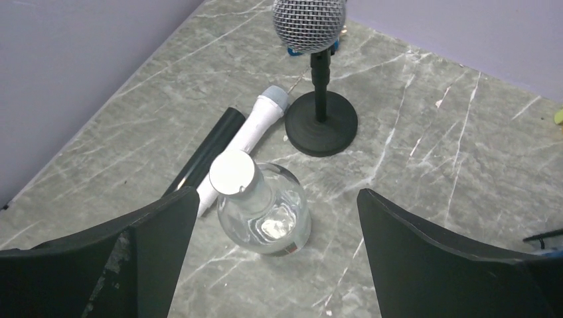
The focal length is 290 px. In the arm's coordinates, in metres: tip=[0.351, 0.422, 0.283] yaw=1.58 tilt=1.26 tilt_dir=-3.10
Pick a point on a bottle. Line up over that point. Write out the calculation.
Bottle: pixel (264, 218)
Where the gripper would land: (297, 232)
Error right in the picture ≈ -0.027 m
Error up in the picture ≈ 0.008 m
Picture right, in the arm's axes = (cos(yaw), sin(yaw)) = (cos(1.58), sin(1.58)) = (-0.009, 1.000)
Picture up, in the arm's axes = (-sin(yaw), cos(yaw)) = (-1.000, -0.009)
Move = error right × picture right + error up × picture up = -0.027 × (-0.009, 1.000) + 0.008 × (-1.000, -0.009) = (-0.008, -0.027) m
Target = tip + move = (0.351, 0.422) + (-0.008, -0.027) = (0.343, 0.395) m
Distance to move = √((-0.008)² + (-0.027)²) = 0.028 m
Lined up before moving (within 0.02 m)? 0.028 ≥ 0.02, so no
